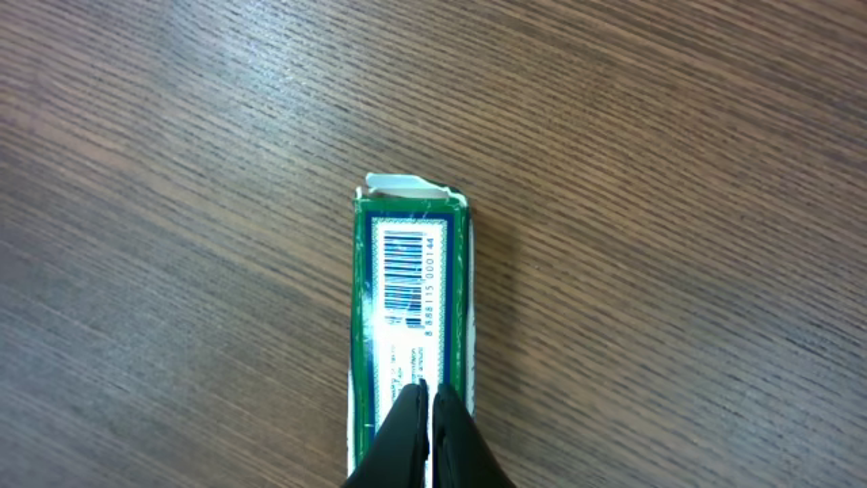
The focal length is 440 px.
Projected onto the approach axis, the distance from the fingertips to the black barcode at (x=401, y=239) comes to 2.3cm.
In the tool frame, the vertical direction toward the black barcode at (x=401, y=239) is up.
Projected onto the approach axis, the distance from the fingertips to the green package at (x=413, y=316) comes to 1.7cm.
